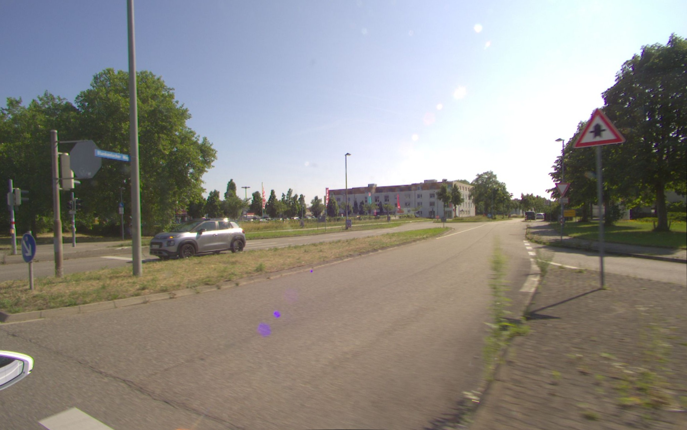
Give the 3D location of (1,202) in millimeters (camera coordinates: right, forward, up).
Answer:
(-35980, 36922, 1964)

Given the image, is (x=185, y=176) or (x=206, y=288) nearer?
(x=206, y=288)

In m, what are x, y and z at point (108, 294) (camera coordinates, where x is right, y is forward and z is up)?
(-4.56, 6.80, -1.35)

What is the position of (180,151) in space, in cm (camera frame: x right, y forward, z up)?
(-1633, 3510, 674)

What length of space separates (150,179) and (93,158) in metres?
27.1

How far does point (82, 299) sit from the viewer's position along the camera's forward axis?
641cm

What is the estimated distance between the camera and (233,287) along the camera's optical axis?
8117 millimetres

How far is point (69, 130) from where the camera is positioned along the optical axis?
29141 mm

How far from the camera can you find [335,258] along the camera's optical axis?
12.7 m

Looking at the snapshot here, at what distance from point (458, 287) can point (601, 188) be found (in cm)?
3100

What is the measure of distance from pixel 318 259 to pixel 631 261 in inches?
437

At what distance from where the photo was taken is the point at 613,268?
1058 centimetres

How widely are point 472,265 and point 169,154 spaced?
33088 millimetres

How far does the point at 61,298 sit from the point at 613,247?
66.3ft

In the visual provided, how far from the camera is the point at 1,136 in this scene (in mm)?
37197

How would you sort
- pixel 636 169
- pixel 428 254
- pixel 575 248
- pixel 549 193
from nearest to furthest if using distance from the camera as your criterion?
pixel 428 254 < pixel 575 248 < pixel 636 169 < pixel 549 193

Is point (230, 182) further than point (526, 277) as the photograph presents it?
Yes

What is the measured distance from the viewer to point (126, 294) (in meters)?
6.78

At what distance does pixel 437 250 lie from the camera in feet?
54.8

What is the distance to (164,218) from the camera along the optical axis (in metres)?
40.4

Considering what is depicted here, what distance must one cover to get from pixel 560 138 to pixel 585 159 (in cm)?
353

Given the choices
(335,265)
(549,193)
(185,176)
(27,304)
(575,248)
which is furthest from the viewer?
(549,193)

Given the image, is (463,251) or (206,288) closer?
(206,288)
